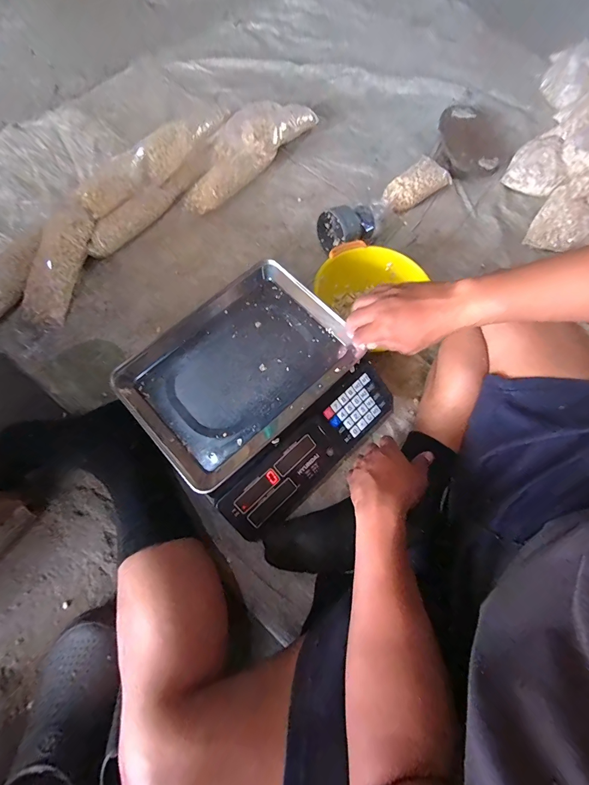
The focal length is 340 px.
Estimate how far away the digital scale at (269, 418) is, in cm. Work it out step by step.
Opposite edges: (167, 460), (344, 322)
Real size ≈ 36.1 cm
Size in pixels = √((344 - 167)² + (460 - 322)²) = 224 px
Distance = focal length · real size / size in pixels = 340 · 36.1 / 224 = 54.8 cm
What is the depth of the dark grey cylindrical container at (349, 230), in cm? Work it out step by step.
Opposite edges: (317, 235), (374, 218)
Real size ≈ 12.7 cm
Size in pixels = √((374 - 317)² + (235 - 218)²) = 59 px
Distance = focal length · real size / size in pixels = 340 · 12.7 / 59 = 73.2 cm
